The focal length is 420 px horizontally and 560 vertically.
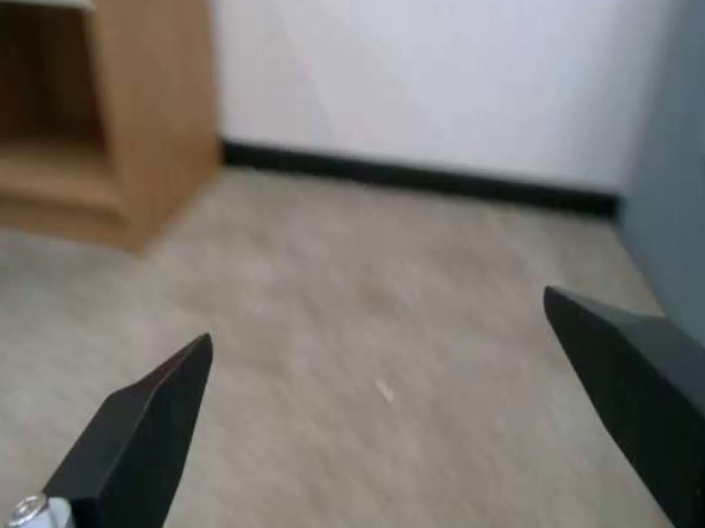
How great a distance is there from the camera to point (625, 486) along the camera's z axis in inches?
15.85

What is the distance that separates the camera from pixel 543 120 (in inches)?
30.25

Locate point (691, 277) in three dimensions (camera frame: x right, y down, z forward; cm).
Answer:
(43.6, 1.3, 53.7)

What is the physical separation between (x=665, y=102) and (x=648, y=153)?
2.61 inches

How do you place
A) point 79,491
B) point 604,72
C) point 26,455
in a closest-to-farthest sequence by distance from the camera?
point 79,491 → point 26,455 → point 604,72

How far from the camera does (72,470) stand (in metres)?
0.075

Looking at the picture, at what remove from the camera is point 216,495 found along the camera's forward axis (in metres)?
0.372

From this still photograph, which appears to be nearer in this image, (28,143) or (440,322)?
(440,322)

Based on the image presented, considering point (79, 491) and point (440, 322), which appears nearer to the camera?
point (79, 491)

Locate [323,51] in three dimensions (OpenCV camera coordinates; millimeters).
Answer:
(-55, -303, 790)

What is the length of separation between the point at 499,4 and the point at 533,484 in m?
0.589

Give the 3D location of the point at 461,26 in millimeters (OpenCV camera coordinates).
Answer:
(193, -316, 734)

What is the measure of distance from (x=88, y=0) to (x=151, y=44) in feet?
0.393

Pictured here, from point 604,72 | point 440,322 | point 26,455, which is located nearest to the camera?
point 26,455

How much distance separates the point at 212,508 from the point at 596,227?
0.749 metres

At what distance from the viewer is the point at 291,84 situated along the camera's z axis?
0.820 m

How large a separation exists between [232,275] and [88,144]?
389 mm

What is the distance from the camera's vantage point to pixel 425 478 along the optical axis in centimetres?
39.7

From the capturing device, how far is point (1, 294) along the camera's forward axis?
54.8 centimetres

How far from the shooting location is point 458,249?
70.3 centimetres

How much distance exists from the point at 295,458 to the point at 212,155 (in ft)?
1.897

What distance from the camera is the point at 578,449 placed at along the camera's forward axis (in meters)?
0.429

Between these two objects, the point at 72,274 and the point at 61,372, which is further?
the point at 72,274
